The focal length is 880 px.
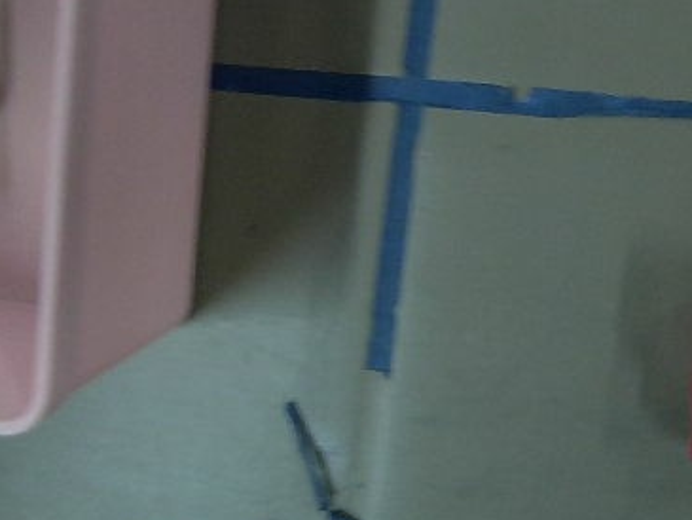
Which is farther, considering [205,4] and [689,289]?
[205,4]

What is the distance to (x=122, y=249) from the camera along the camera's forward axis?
28.1cm

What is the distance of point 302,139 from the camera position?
12.93 inches

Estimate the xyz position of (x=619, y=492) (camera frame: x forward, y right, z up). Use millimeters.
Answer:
(311, 97, -83)

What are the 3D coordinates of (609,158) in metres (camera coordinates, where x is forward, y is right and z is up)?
(0.298, 0.090, 0.035)

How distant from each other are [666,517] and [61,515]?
242 millimetres

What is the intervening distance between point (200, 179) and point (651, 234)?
16.8 centimetres

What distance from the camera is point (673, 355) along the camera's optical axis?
300mm

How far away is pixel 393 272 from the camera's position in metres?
0.32

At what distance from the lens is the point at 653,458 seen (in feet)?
1.00

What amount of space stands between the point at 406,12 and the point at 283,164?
0.07 meters

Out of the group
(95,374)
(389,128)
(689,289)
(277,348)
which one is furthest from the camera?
(277,348)

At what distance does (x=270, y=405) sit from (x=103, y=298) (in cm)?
9.6

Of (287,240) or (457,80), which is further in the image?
(287,240)

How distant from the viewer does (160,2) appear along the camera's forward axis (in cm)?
28.4

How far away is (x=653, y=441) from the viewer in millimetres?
305

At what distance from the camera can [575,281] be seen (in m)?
0.31

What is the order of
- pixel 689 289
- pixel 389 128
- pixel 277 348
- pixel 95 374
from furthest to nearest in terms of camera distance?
pixel 277 348 > pixel 389 128 > pixel 689 289 > pixel 95 374

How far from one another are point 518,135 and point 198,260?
13.2 cm

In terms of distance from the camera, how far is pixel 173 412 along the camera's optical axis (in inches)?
14.03

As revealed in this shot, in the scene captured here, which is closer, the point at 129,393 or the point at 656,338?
the point at 656,338

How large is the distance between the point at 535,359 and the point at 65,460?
19.9cm

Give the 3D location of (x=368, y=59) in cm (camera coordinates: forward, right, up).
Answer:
(31.8, 0.8, 7.2)
